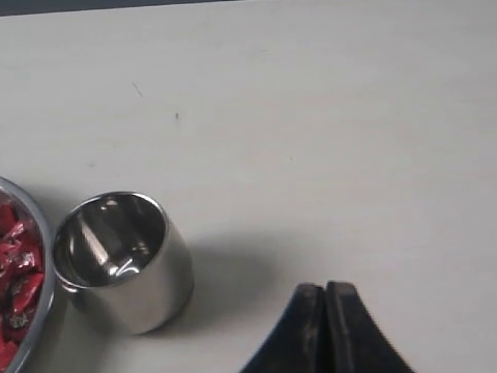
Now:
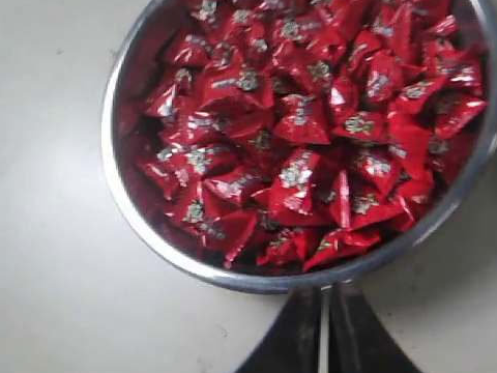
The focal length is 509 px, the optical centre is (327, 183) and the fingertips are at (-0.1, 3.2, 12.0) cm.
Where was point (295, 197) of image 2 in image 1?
out of view
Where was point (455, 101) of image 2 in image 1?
[24, 281]
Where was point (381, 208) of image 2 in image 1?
out of view
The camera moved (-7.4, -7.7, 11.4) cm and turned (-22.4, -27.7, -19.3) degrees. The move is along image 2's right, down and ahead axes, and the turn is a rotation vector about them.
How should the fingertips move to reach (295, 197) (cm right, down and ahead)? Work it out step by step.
Match in image 1: out of view, so can't triangulate
Estimated depth ≈ 26.5 cm
Right of the camera = (x - centre x) × depth / focal length = (295 - 327) × 26.5 / 509 = -1.7 cm
Down from the camera = (y - centre y) × depth / focal length = (197 - 183) × 26.5 / 509 = 0.7 cm
Offset = (right, down, depth) - fingertips = (-1.7, 0.7, 26.5) - (-0.1, 3.2, 12.0) = (-1.6, -2.5, 14.5) cm
Between the fingers? no
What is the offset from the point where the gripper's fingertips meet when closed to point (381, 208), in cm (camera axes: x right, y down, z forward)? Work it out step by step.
Match in image 1: out of view, so can't triangulate
Estimated depth ≈ 26.0 cm
Right of the camera = (x - centre x) × depth / focal length = (381 - 327) × 26.0 / 509 = 2.8 cm
Down from the camera = (y - centre y) × depth / focal length = (208 - 183) × 26.0 / 509 = 1.3 cm
Offset = (right, down, depth) - fingertips = (2.8, 1.3, 26.0) - (-0.1, 3.2, 12.0) = (2.9, -1.9, 14.0) cm
Between the fingers? no
